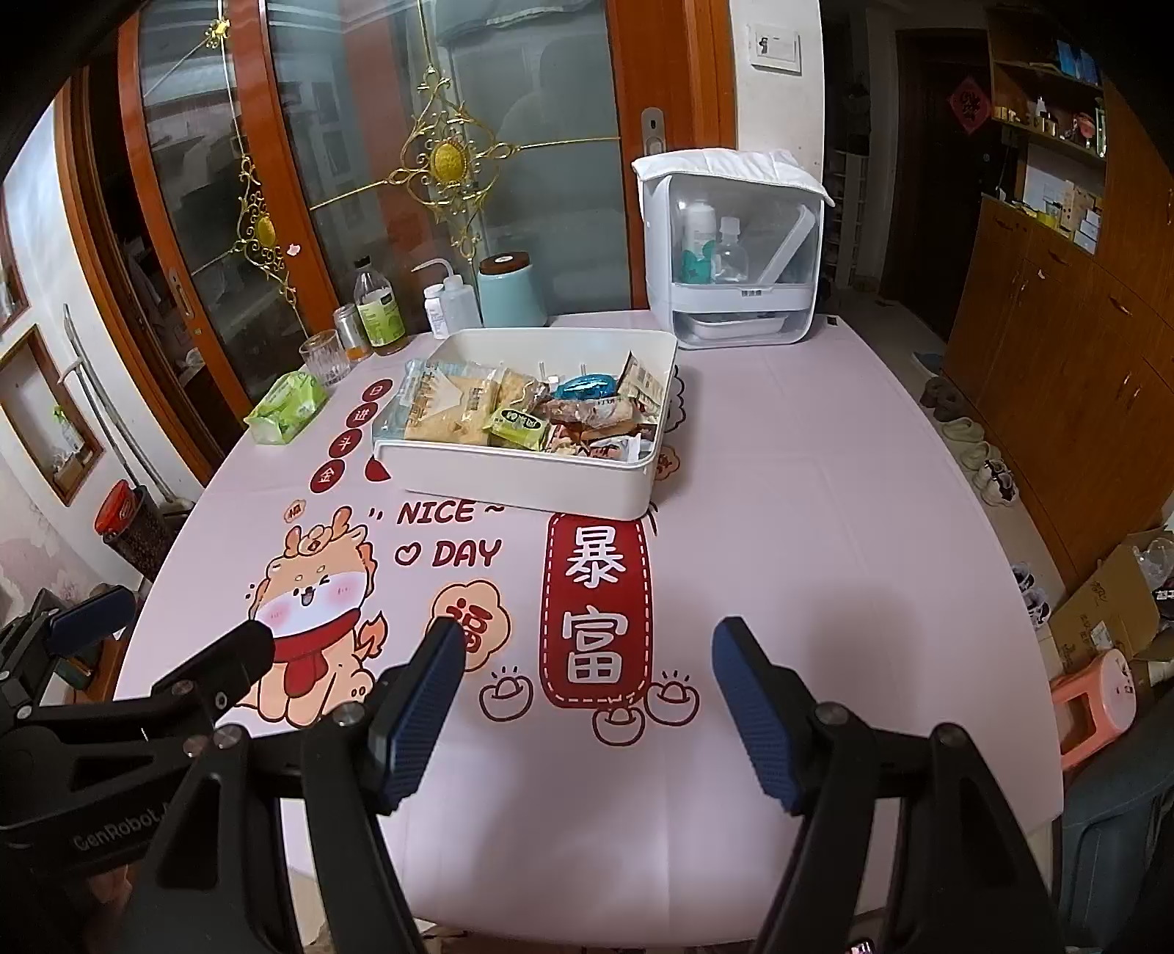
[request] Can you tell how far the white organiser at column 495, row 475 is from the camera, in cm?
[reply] 42.0 cm.
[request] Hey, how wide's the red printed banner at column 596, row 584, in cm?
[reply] 9.3 cm.
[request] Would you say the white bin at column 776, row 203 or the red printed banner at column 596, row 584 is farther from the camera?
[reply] The white bin.
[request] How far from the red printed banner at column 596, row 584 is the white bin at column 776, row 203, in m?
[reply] 0.553 m.
